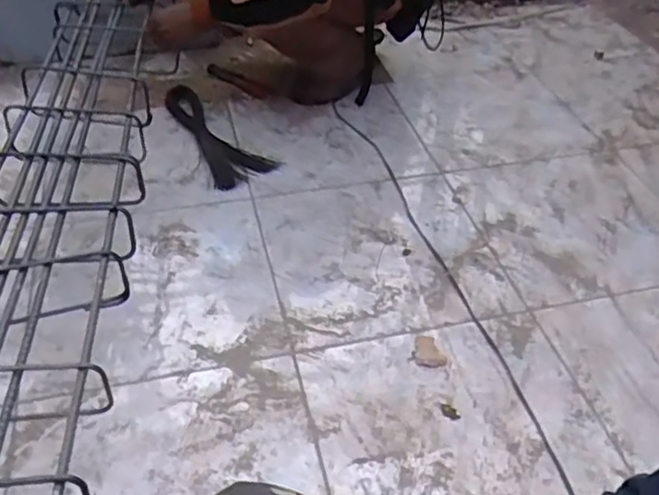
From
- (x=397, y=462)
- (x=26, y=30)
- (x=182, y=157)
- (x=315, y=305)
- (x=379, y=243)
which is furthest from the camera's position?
(x=26, y=30)

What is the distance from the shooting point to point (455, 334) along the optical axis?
1.044 metres

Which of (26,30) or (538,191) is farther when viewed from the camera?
(26,30)

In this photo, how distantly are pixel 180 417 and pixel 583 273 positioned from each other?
73.0 centimetres

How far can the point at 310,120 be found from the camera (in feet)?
5.016

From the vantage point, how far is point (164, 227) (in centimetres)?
123.0

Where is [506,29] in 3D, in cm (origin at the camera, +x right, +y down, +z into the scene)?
(50.6, -62.5, 185.9)

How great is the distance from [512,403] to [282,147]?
77.1cm

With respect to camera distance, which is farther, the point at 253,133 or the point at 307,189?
the point at 253,133

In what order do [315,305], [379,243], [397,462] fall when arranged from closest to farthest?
1. [397,462]
2. [315,305]
3. [379,243]

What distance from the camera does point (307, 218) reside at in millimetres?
1238

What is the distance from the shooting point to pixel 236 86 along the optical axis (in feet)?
5.309

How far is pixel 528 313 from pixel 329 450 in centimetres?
41.9

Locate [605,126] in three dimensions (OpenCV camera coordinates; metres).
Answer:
(0.640, -0.280, 1.507)

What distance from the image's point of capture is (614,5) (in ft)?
6.348

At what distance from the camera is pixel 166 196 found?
1290 millimetres

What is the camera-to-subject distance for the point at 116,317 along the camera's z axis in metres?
1.015

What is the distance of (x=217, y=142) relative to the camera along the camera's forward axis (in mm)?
1433

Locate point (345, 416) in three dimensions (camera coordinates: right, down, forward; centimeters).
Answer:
(2.3, 24.1, 92.3)

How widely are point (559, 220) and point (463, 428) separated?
0.532 meters

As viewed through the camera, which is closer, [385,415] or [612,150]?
[385,415]

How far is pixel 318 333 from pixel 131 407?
300 millimetres

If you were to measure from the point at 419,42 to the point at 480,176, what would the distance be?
0.524 meters
